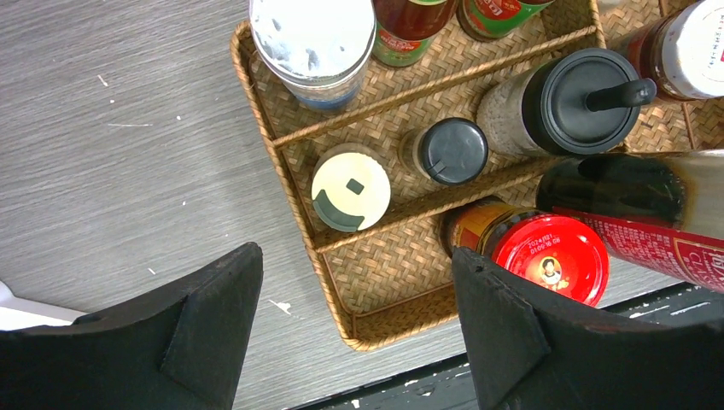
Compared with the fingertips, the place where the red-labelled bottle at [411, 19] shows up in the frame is higher.
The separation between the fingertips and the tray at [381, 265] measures 19.2 cm.
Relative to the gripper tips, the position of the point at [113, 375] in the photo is lower.
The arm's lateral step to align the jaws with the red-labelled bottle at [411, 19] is 3.0 cm right.
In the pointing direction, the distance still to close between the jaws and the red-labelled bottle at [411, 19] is 13.0 cm.
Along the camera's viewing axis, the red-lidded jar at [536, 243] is 19.8 cm out.
